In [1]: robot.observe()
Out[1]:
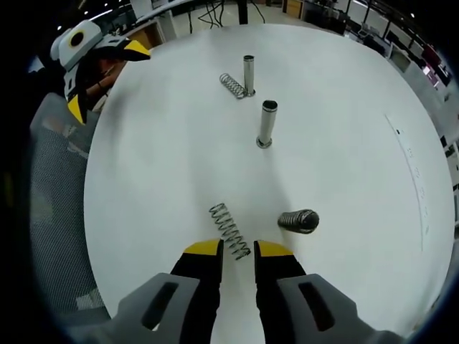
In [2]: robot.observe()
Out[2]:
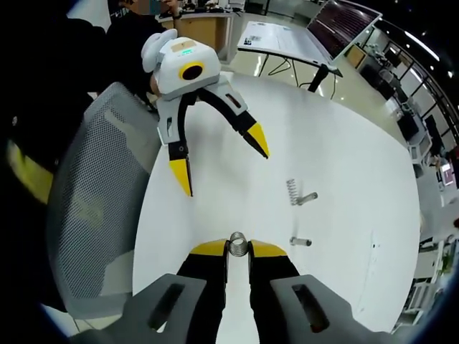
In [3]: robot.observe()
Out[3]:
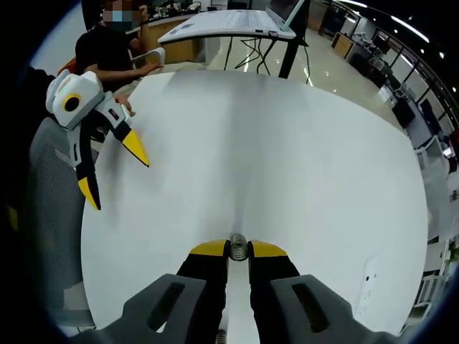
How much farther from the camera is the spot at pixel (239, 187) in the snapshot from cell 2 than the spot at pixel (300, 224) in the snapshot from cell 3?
78 mm
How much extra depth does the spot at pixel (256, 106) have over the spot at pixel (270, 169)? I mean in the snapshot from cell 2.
about 59 mm
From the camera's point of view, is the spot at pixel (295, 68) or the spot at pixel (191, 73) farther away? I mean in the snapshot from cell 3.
the spot at pixel (295, 68)
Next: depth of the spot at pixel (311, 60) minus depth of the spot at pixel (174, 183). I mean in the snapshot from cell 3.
about 1753 mm
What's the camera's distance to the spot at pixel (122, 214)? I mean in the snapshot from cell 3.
about 190 mm
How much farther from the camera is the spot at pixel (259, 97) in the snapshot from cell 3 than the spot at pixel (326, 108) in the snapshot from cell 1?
123 mm
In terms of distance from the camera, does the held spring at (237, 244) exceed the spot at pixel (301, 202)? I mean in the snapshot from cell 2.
no
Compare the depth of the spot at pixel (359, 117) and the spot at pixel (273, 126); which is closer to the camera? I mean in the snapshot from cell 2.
the spot at pixel (273, 126)
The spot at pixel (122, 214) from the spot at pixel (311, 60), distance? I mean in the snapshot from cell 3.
about 3251 mm
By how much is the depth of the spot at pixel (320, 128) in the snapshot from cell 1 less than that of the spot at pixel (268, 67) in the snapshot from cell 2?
1547 mm
